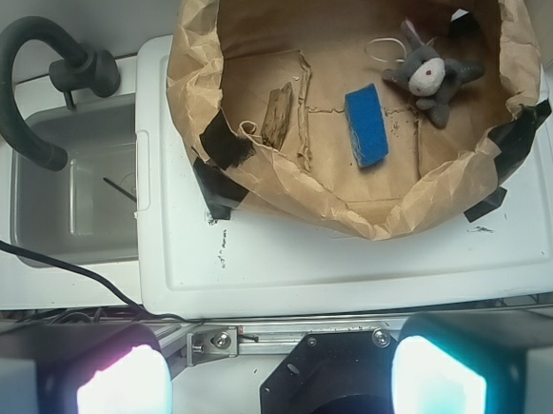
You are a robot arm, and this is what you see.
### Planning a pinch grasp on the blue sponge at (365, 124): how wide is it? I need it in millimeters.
Maybe 30 mm.

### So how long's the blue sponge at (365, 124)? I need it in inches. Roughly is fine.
About 3 in.

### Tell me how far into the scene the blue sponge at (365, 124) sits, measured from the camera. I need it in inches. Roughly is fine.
I'd say 11 in.

